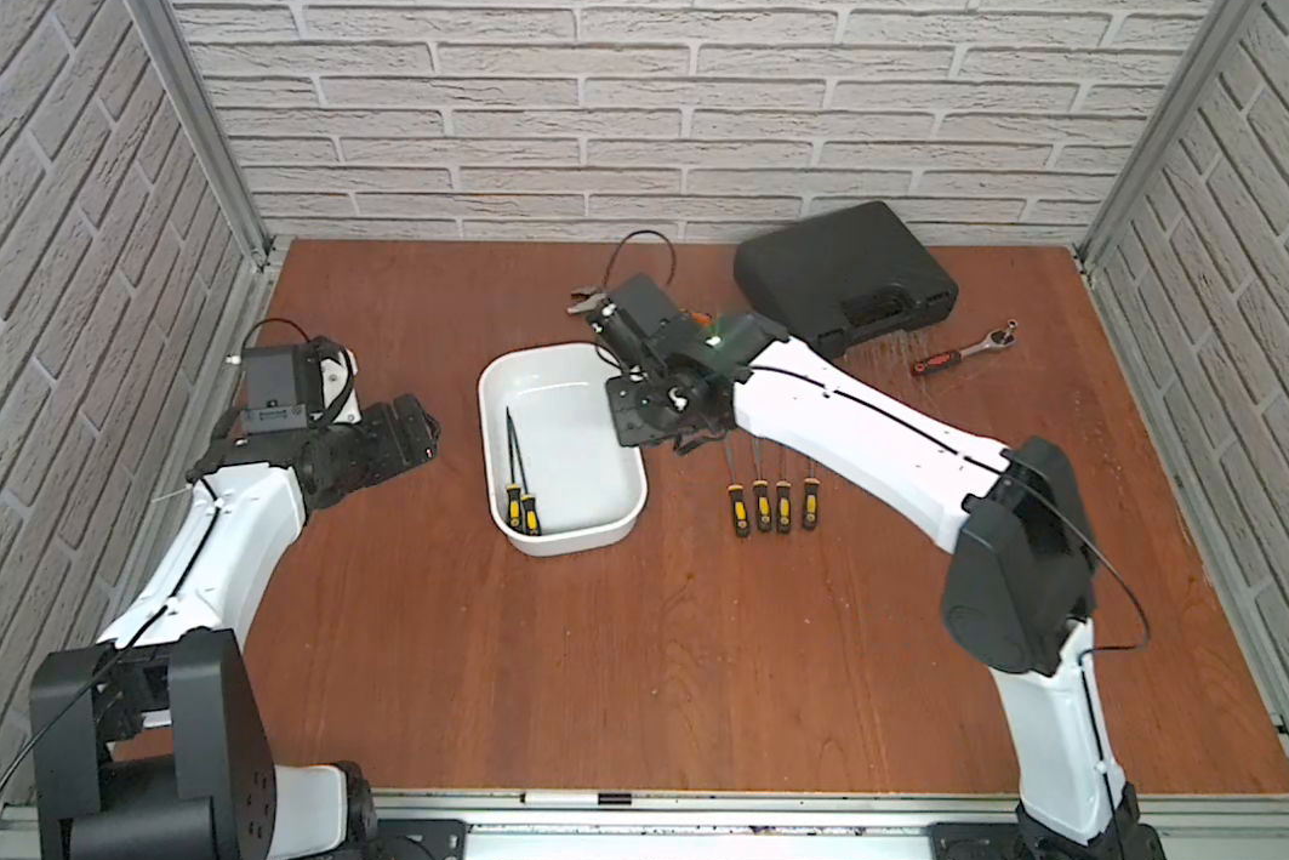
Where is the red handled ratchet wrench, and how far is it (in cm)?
(1001, 337), 111.5 cm
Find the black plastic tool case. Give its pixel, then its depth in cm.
(873, 274), 114.8 cm
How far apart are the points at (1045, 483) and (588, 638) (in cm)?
51.5
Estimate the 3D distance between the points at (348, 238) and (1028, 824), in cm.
105.8
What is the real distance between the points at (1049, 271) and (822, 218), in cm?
32.2
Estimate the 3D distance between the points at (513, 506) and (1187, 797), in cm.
70.1
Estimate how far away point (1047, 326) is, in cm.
115.2
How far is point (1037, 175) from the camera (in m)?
1.181
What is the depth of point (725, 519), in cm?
97.0
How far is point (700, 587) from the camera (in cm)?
92.2
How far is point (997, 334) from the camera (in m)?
1.115
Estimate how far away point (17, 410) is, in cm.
78.5
